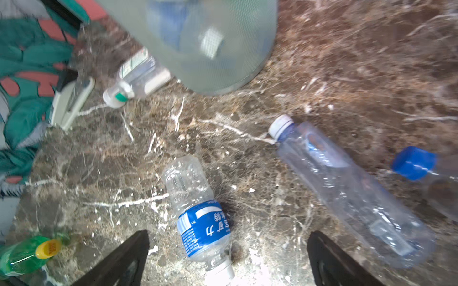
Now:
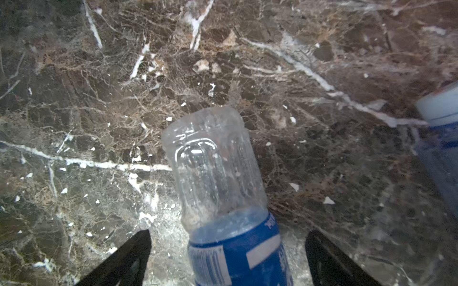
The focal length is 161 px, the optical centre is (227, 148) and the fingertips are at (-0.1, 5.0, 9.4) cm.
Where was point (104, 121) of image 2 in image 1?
[137, 177]
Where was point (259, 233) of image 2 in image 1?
[202, 205]
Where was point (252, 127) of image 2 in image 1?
[209, 161]
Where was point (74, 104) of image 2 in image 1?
[121, 173]
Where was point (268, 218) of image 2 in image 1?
[210, 200]
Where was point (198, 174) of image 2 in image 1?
[178, 190]
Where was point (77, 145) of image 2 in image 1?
[123, 194]
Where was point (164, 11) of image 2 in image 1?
[161, 116]
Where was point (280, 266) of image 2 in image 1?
[214, 218]
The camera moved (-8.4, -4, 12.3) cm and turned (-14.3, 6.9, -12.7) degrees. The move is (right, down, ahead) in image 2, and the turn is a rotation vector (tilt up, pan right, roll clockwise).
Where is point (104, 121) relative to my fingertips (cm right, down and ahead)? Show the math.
Same point in image 1: (137, 177)
Lens distortion: small
Without the rotation = (137, 177) rotated by (14.3, -6.9, 12.7) degrees = (109, 113)
Parallax in y = 113 - 121 = -8 px, too small to triangulate
Depth ≈ 17.6 cm
Right of the camera ≈ -13.4 cm
Down from the camera ≈ -2.8 cm
Offset = (right, down, depth) - fingertips = (-13.4, -2.8, 17.6) - (-0.1, 5.0, 9.4) = (-13.3, -7.8, 8.2) cm
If I closed now, would that point be between the fingertips? no
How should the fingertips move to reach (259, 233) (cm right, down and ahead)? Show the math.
Same point in image 1: (202, 205)
Lens distortion: small
Without the rotation = (202, 205) rotated by (14.3, -6.9, 12.7) degrees = (176, 155)
Parallax in x = 176 - 259 = -83 px
Pixels from centre = 176 - 227 = -51 px
Depth = (focal length · move right - pixels from centre · move ahead) / parallax = (161 · (-8.4) - (-51) · 12.3) / (-83) = (-1352.4 - (-627.3)) / (-83) = -725.1 / (-83) = 8.7 cm
Right of the camera ≈ 1.7 cm
Down from the camera ≈ 4.3 cm
Offset = (right, down, depth) - fingertips = (1.7, 4.3, 8.7) - (-0.1, 5.0, 9.4) = (1.8, -0.7, -0.7) cm
If I closed now, would that point be between the fingertips? yes
